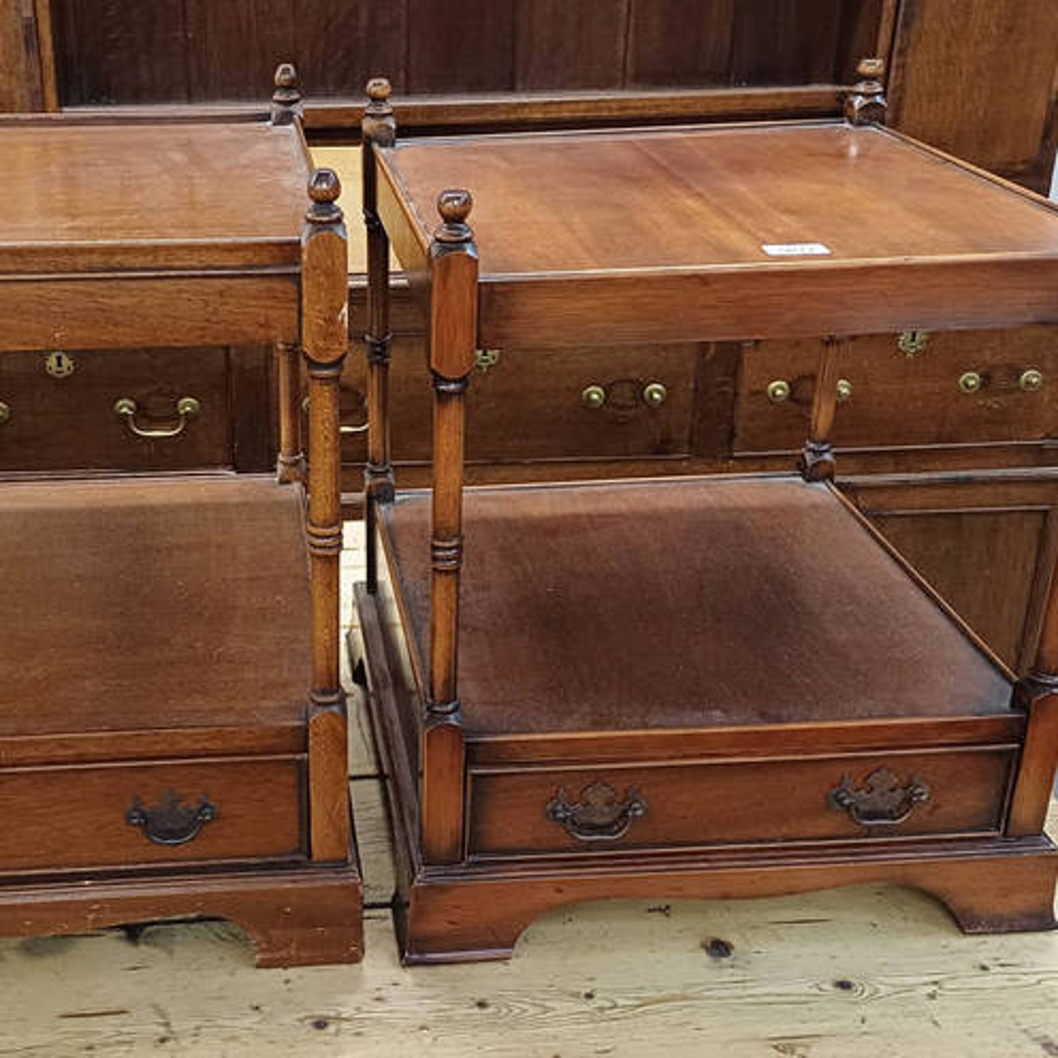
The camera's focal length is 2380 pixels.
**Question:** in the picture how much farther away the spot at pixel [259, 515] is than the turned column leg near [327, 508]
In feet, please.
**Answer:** The spot at pixel [259, 515] sits 1.4 feet further back.

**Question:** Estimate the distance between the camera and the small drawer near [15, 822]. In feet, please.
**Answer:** That's 5.5 feet.

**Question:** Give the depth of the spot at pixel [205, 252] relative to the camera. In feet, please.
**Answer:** Estimated at 5.0 feet.

